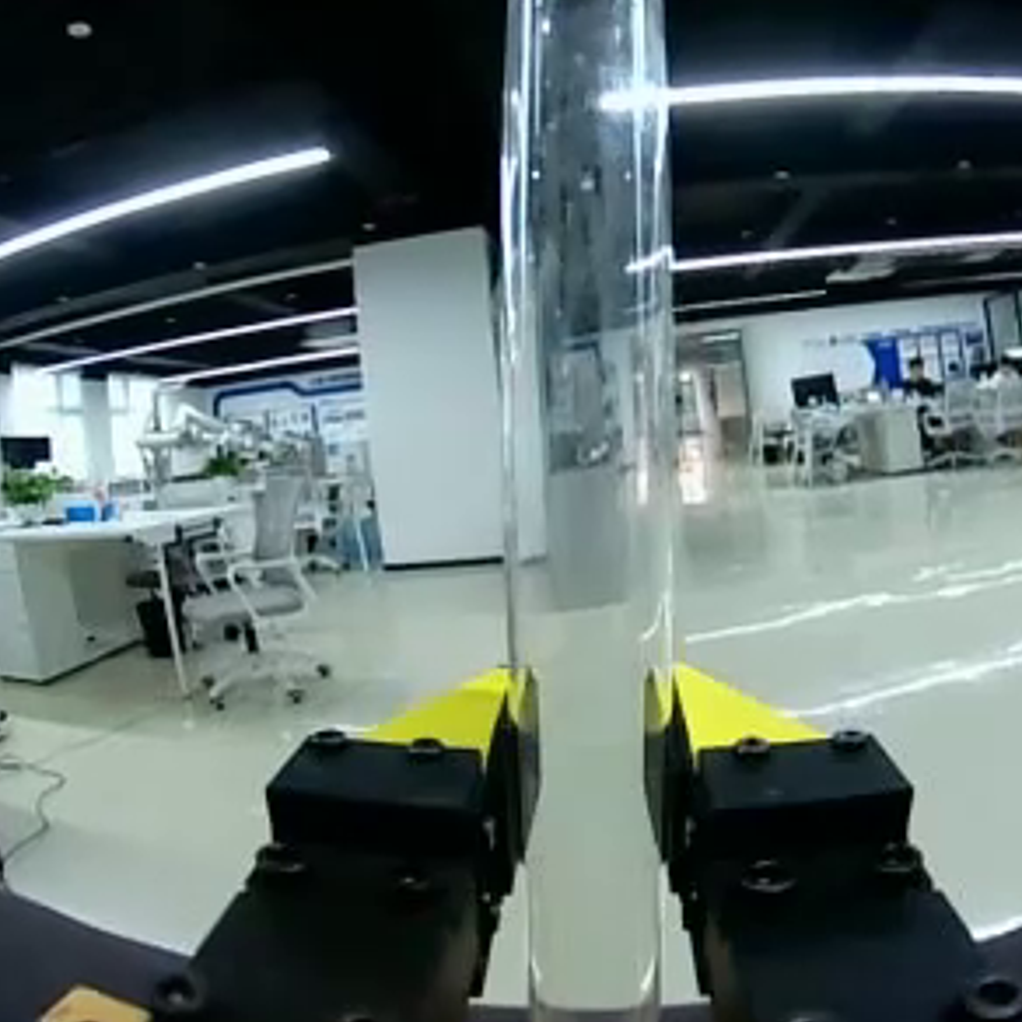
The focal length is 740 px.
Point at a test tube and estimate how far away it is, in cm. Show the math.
Location: (582, 71)
Endpoints: (505, 528), (673, 528)
Apparent size = 673 - 505 = 168 px
Actual size ≈ 2.2 cm
Depth = focal length · actual size / apparent size = 740 · 2.2 / 168 = 9.7 cm
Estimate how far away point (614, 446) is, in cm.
9.2
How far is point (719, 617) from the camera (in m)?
3.257
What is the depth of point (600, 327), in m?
0.093
